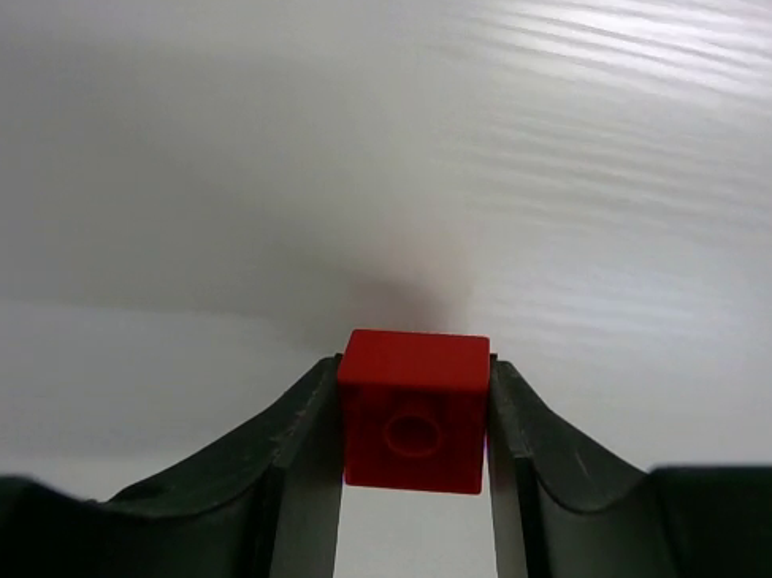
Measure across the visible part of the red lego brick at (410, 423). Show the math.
Actual size ≈ 3.5 cm
Edge pixels: (407, 488), (416, 333)
Size in pixels = √((416 - 407)² + (488 - 333)²) = 155 px
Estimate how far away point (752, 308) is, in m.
0.18
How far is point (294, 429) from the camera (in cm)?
9.9
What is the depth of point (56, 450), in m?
0.17
